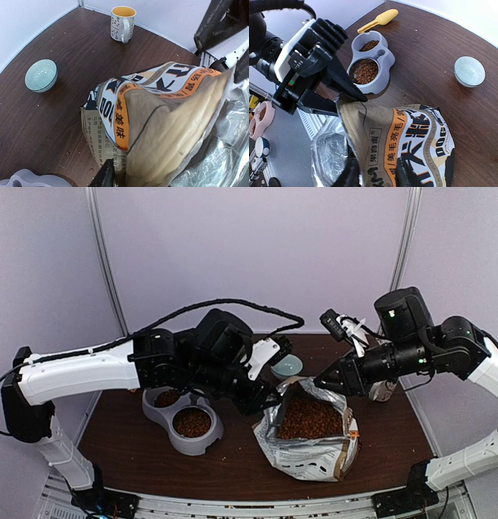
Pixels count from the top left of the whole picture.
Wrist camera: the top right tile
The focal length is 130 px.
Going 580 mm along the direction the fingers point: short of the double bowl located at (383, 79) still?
no
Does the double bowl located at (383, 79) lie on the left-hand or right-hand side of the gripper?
right
